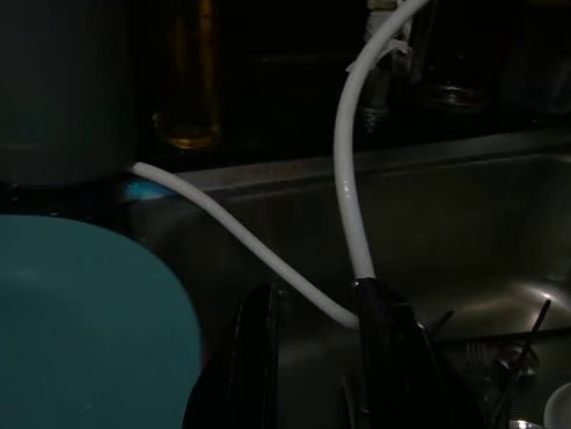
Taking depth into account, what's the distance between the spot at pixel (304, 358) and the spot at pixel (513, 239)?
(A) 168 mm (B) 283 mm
B
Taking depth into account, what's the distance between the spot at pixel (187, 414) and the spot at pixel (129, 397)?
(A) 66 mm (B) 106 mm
B
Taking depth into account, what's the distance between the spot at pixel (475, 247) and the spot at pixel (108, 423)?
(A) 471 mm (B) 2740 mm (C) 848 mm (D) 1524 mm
A
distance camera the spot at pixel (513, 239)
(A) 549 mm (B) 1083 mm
A
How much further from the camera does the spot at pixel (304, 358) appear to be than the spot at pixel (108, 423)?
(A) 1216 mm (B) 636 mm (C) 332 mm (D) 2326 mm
C
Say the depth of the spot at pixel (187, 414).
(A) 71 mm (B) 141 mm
A
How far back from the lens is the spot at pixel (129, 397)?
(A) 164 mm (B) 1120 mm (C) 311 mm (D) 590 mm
A
